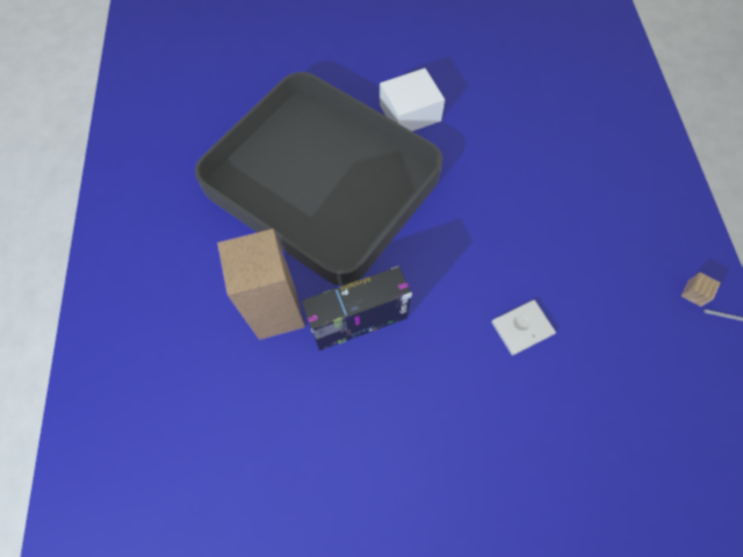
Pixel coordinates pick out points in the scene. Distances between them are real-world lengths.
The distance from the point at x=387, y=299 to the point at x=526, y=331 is 0.207 m.
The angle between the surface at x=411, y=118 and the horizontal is 90 deg.
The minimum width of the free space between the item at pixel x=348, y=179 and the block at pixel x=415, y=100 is 0.008 m.
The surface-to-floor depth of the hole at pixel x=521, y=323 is 0.006 m.
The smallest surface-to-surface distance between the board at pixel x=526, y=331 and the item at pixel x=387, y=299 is 0.116 m.
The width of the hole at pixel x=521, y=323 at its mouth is 0.022 m.
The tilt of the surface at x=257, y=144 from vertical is 90 deg.
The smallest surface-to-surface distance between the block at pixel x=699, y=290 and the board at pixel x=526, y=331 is 0.193 m.
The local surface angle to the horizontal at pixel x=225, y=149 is 89 deg.
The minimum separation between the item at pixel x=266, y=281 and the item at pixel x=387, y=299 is 0.008 m.
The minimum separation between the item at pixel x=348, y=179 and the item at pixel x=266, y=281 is 0.033 m.
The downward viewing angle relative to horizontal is 67 deg.
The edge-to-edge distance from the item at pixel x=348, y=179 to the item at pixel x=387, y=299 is 0.036 m.
